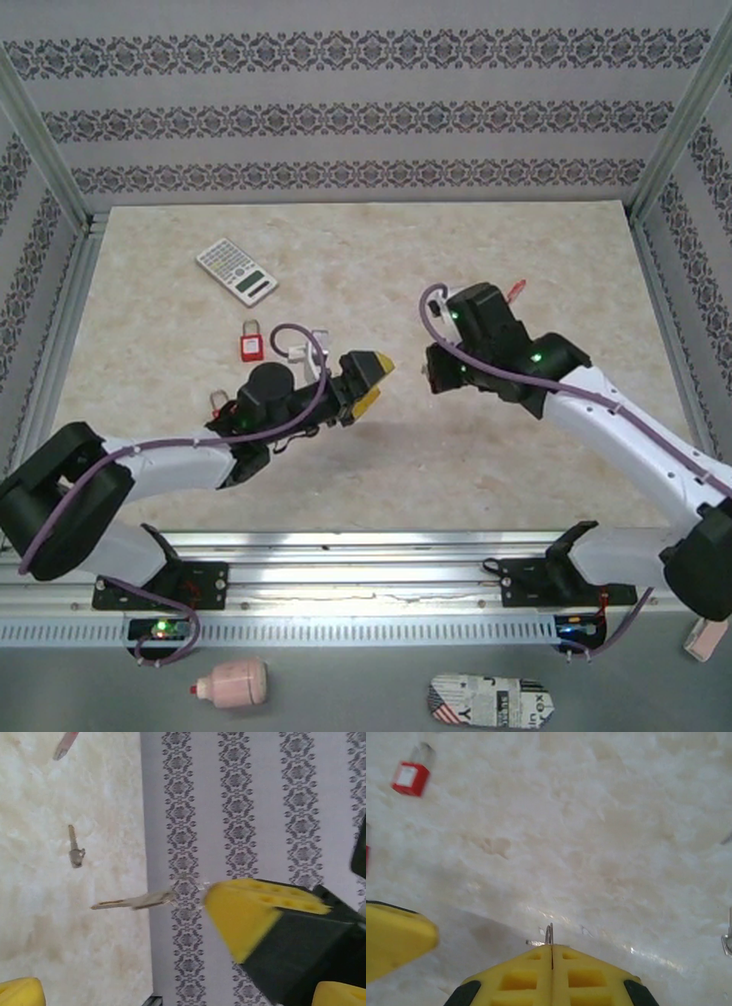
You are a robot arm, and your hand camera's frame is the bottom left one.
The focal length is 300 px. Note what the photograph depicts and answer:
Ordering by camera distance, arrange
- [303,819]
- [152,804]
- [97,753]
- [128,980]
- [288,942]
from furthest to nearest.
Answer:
1. [152,804]
2. [303,819]
3. [128,980]
4. [97,753]
5. [288,942]

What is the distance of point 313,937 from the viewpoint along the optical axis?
14.2 cm

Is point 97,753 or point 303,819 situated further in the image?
point 303,819

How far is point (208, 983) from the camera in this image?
66.2 centimetres

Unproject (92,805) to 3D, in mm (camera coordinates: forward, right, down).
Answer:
(419, -128, -89)

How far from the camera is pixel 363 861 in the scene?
174mm

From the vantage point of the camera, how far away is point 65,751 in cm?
35.1

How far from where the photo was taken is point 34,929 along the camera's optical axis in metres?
0.276

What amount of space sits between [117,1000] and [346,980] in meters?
0.376

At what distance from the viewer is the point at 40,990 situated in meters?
0.092

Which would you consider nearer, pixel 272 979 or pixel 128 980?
pixel 272 979

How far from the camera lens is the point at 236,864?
671 millimetres

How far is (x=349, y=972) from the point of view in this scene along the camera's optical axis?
0.149 m

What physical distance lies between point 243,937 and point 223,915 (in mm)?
16

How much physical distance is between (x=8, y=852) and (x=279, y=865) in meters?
0.540

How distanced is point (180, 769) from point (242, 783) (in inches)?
5.76

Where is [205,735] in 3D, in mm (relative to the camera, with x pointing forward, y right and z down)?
(704, 53, -310)

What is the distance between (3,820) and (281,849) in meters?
0.547

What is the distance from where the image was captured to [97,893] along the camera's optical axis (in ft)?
1.347

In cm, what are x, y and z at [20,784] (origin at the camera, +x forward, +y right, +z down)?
(27.7, -15.3, -8.0)

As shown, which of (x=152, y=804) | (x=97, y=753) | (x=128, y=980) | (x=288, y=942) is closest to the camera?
(x=288, y=942)

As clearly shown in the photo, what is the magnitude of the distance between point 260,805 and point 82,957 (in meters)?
0.500

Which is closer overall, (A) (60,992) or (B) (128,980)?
(A) (60,992)
